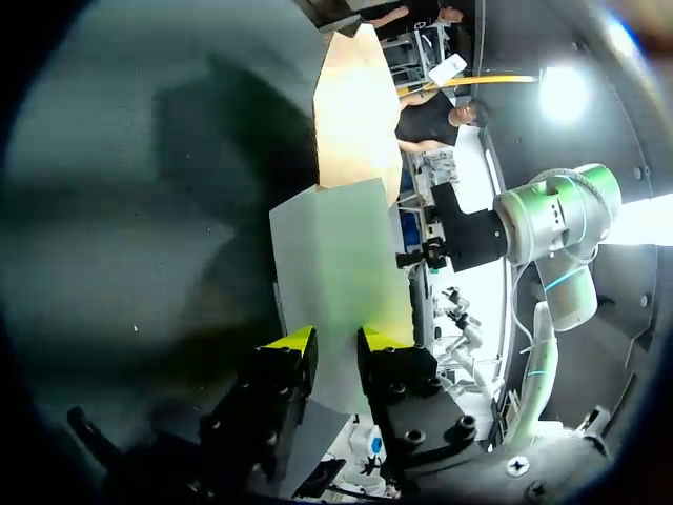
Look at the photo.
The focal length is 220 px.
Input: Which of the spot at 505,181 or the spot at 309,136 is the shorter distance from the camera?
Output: the spot at 309,136
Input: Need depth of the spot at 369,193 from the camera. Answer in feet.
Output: ~0.4 ft
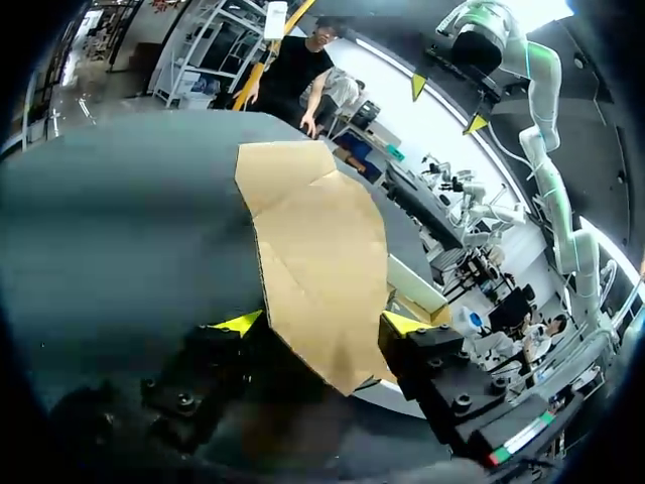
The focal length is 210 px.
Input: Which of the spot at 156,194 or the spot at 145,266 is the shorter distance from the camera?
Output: the spot at 145,266
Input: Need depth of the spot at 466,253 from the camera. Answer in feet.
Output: ~5.5 ft
